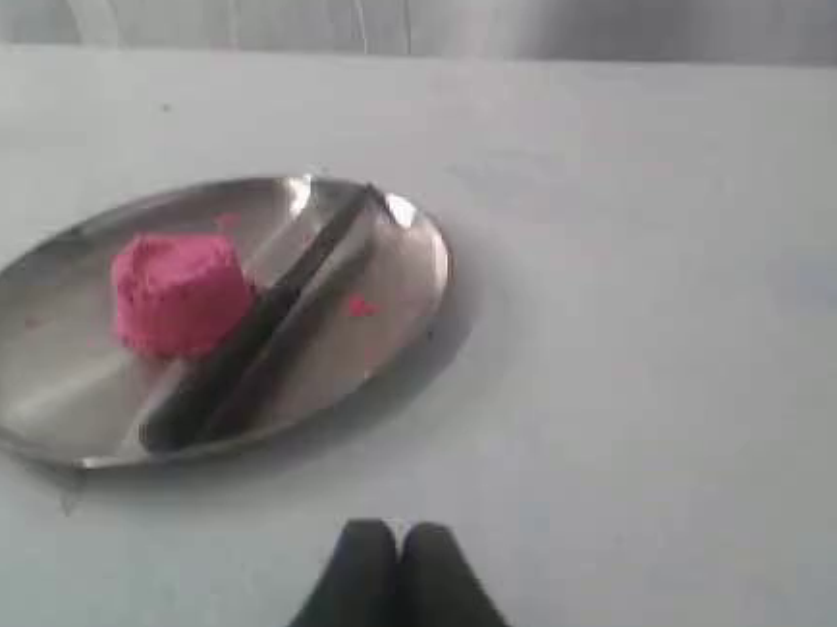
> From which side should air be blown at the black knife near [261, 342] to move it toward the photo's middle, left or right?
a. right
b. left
b
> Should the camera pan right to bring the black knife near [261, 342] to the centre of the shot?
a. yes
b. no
b
